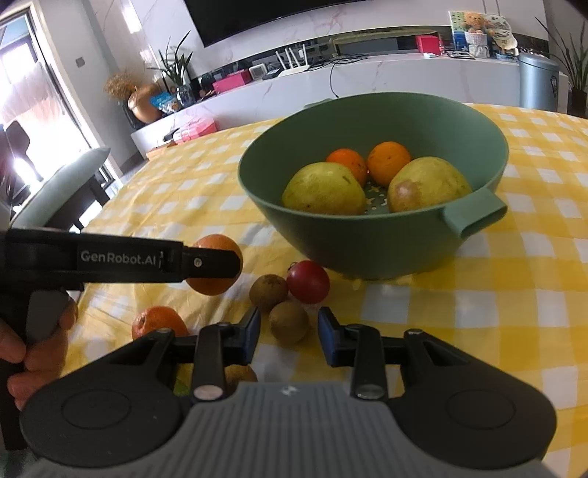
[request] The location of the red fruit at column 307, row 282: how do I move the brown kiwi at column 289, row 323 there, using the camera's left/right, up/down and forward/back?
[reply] right 1.2 cm / up 2.2 cm / forward 2.1 cm
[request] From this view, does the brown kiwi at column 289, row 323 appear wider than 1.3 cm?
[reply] yes
